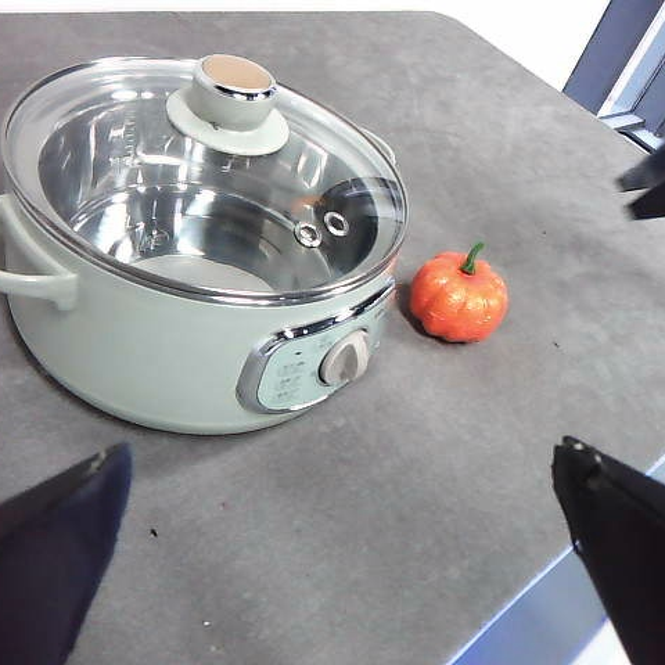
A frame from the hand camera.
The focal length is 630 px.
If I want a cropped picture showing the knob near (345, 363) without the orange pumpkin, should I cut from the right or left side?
right

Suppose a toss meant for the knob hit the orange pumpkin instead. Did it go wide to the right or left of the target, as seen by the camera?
right

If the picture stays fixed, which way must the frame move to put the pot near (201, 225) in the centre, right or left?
left

